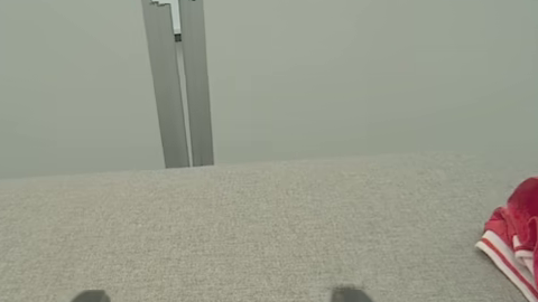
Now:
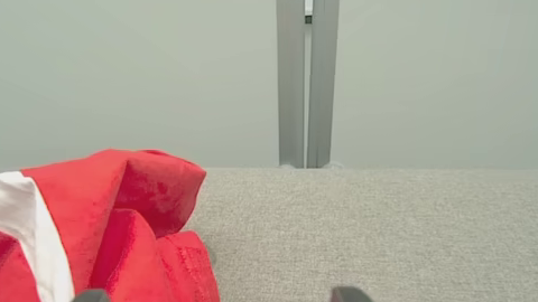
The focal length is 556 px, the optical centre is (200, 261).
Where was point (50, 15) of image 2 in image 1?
out of view
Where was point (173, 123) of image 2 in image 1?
[55, 136]
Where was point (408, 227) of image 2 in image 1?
[259, 211]
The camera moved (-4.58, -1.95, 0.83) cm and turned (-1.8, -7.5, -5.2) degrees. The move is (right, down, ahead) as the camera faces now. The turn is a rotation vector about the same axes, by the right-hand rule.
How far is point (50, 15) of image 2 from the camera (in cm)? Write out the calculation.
Same point in image 1: out of view, so can't triangulate
Estimated depth ~ 75.9 cm
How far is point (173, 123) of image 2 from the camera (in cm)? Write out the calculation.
Same point in image 1: (55, 136)
Lens distortion: small
Corrected for the turn = (55, 136) rotated by (1.8, 7.5, 5.2) degrees = (142, 112)
Disparity in x = 142 - 173 = -31 px
Pixels from centre = 142 - 200 = -58 px
Depth = (focal length * move right - pixels from centre * move ahead) / disparity = (556 * (-4.58) - (-58) * 0.83) / (-31) = (-2546.48 - (-48.14)) / (-31) = -2498.34 / (-31) = 80.6 cm
